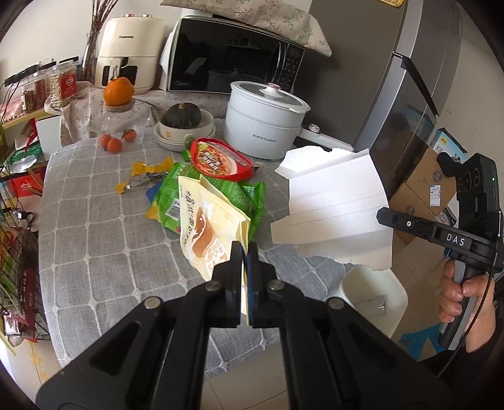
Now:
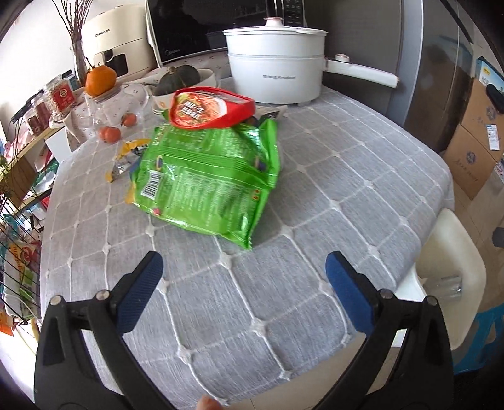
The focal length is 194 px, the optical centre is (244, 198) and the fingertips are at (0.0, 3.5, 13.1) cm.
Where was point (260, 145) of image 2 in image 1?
[253, 197]
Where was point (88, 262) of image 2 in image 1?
[110, 261]
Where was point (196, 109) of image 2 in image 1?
[214, 161]
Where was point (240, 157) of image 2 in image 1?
[242, 204]
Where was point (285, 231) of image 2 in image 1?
[260, 252]
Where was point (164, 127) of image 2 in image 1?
[184, 166]
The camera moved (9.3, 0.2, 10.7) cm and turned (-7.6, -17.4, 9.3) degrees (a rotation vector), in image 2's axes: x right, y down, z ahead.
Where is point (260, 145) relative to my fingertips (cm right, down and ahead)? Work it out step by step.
Same point in image 1: (253, 197)
Lens distortion: small
With the camera's turn undone = (253, 197) rotated by (7.6, 17.4, -9.3) degrees = (313, 164)
Shift in x = 313 - 260 = 53 px
Pixels from centre = 313 - 244 = 69 px
Depth = (focal length * move right - pixels from centre * move ahead) / shift = (194 * 9.3 - 69 * 10.7) / 53 = (1804.2 - 738.3) / 53 = 1065.9 / 53 = 20.1 cm
Right of the camera = (x - centre x) * depth / focal length = (260 - 244) * 20.1 / 194 = 1.7 cm
Down from the camera = (y - centre y) * depth / focal length = (145 - 198) * 20.1 / 194 = -5.5 cm
Offset = (right, down, depth) - fingertips = (1.7, -5.5, 20.1) - (0.0, 3.5, 13.1) = (1.7, -9.0, 7.0) cm
Between the fingers? no
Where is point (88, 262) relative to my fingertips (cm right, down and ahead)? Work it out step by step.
Same point in image 1: (110, 261)
Lens distortion: too large to triangulate
Depth by eye ≈ 17.9 cm
Right of the camera ≈ -20.0 cm
Down from the camera ≈ 8.2 cm
Offset = (right, down, depth) - fingertips = (-20.0, 8.2, 17.9) - (0.0, 3.5, 13.1) = (-20.0, 4.7, 4.8) cm
Between the fingers? no
